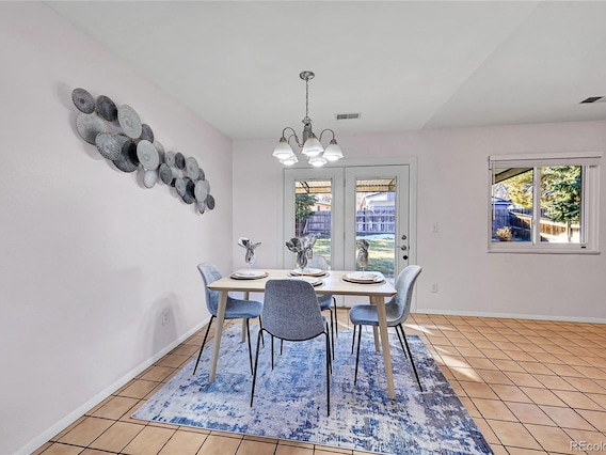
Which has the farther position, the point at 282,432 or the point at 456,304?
the point at 456,304

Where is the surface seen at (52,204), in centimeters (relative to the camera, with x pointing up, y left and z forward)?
(12, 135, 159)

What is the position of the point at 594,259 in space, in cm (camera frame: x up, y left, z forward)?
(-36, -331, 346)

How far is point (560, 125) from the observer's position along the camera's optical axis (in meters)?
3.45

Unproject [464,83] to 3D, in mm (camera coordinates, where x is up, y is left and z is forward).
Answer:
(1178, -1326, 2484)

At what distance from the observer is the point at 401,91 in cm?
260

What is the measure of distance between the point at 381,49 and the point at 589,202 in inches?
129

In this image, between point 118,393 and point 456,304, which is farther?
point 456,304

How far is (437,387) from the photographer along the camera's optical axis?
2113mm

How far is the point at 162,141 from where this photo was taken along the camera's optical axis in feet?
8.37

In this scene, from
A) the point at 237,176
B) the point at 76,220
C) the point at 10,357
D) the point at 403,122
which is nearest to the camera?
the point at 10,357

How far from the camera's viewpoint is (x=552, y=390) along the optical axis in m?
2.10

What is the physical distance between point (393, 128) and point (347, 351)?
2587 mm

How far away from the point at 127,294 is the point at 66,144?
3.49 feet

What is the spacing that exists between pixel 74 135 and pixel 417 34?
211 cm

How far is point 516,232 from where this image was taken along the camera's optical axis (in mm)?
3663

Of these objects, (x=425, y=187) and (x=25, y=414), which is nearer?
(x=25, y=414)

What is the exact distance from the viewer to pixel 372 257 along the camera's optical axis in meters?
3.85

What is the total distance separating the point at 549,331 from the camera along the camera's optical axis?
10.5 feet

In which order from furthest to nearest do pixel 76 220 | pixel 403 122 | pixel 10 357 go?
pixel 403 122
pixel 76 220
pixel 10 357

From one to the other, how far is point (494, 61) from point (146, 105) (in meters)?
2.61

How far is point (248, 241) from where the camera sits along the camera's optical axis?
2.37m

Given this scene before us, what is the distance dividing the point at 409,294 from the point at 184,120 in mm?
2544
